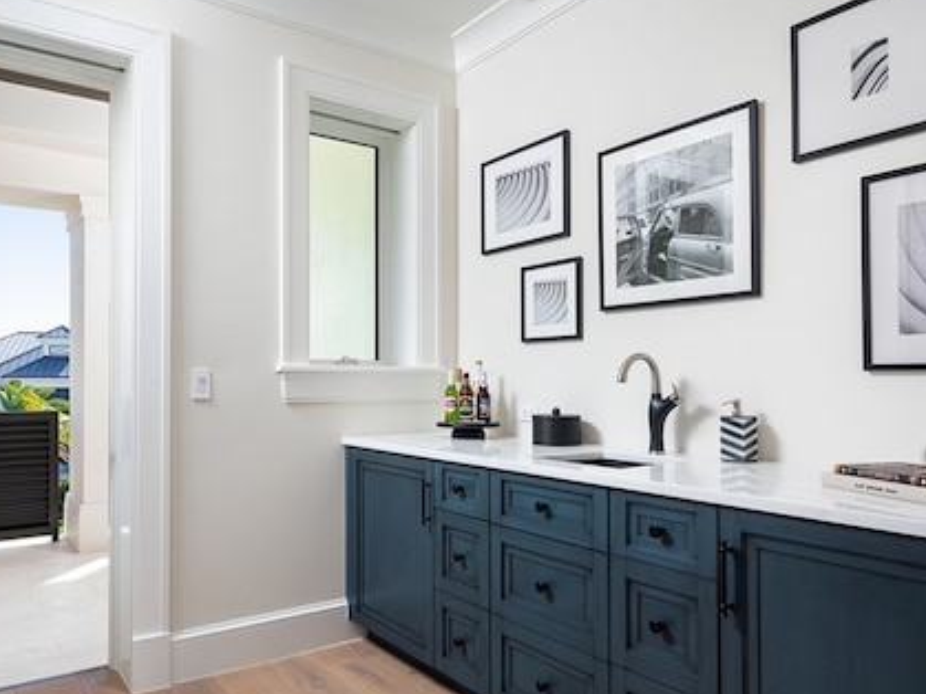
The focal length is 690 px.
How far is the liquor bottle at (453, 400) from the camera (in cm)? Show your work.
Endpoints: (452, 369), (451, 424)
True span ≈ 24.5 cm
Apparent span = √((452 - 451)² + (424 - 369)²) = 55 px
Distance = focal length × true span / apparent span = 690 × 24.5 / 55 = 307.4 cm
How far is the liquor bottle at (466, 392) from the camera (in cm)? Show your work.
Endpoints: (465, 371), (466, 420)
True span ≈ 21.9 cm
Apparent span = √((466 - 465)² + (420 - 371)²) = 49 px
Distance = focal length × true span / apparent span = 690 × 21.9 / 49 = 308.4 cm
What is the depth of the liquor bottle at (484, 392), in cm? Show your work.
Endpoints: (483, 362), (483, 423)
True span ≈ 27.0 cm
Apparent span = 423 - 362 = 61 px
Distance = focal length × true span / apparent span = 690 × 27.0 / 61 = 305.4 cm
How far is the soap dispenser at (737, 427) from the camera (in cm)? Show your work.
Endpoints: (739, 399), (739, 462)
True span ≈ 19.1 cm
Apparent span = 462 - 399 = 63 px
Distance = focal length × true span / apparent span = 690 × 19.1 / 63 = 209.2 cm
